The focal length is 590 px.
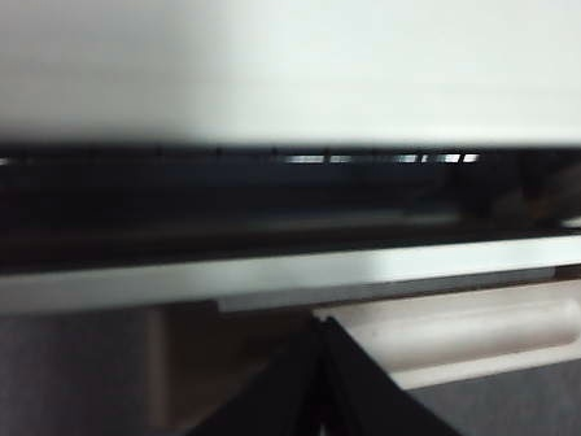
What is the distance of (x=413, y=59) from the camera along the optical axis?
0.14m

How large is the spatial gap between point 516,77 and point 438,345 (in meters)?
0.07

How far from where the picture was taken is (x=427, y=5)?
144mm

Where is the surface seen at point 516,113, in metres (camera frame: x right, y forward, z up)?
(0.056, 0.144, 0.026)

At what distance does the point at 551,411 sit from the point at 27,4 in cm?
36.0

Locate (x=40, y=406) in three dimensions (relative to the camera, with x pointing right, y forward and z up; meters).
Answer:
(-0.115, 0.278, -0.087)

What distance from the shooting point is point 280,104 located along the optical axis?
12.5 cm

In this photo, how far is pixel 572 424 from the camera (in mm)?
361

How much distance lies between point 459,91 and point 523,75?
2.1cm

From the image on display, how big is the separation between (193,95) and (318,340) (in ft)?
0.18

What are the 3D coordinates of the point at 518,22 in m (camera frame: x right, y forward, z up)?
(0.059, 0.152, 0.051)

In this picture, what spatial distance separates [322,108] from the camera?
12.8cm

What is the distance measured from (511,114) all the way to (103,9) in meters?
0.10

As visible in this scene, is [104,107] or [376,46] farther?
[376,46]

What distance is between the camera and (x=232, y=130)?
121mm

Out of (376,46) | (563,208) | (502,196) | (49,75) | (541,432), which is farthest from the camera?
(541,432)

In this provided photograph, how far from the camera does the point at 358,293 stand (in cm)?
15.1

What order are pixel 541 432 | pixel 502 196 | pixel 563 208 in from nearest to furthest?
1. pixel 563 208
2. pixel 502 196
3. pixel 541 432

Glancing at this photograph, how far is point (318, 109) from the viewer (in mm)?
128

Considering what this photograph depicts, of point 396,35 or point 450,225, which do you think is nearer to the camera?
point 396,35

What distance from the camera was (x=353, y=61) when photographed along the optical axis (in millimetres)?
133

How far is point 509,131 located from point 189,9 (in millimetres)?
80

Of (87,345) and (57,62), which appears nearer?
(57,62)
